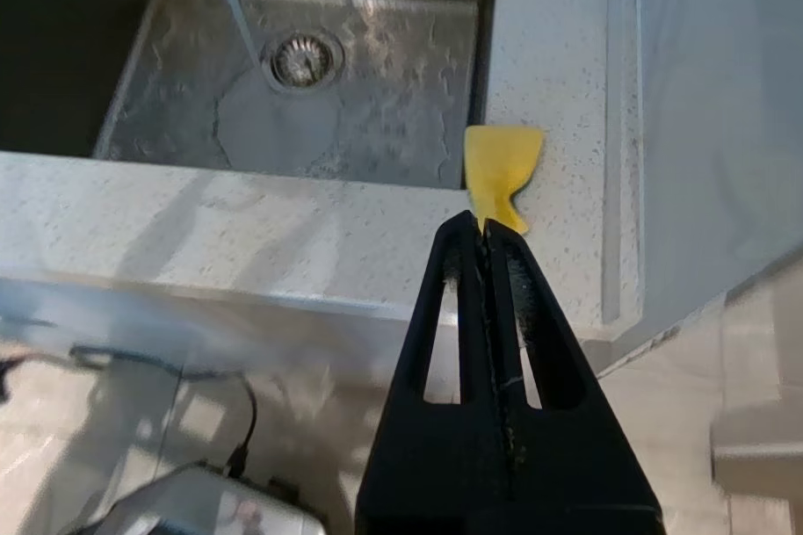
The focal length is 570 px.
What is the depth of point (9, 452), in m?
1.216
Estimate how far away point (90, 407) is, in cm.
123.0
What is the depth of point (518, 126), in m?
0.470
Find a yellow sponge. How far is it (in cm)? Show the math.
Position in the image: (503, 146)
Edge pixels: (466, 172), (528, 180)
Size in pixels = √((528 - 466)² + (180 - 172)²) = 63 px
Actual size ≈ 5.0 cm
Depth = focal length × actual size / size in pixels = 570 × 5.0 / 63 = 45.2 cm
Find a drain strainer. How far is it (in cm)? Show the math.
Position in the image: (304, 56)
Edge pixels: (271, 77), (338, 44)
Size in pixels = √((338 - 271)² + (77 - 44)²) = 75 px
Actual size ≈ 10.3 cm
Depth = focal length × actual size / size in pixels = 570 × 10.3 / 75 = 78.3 cm
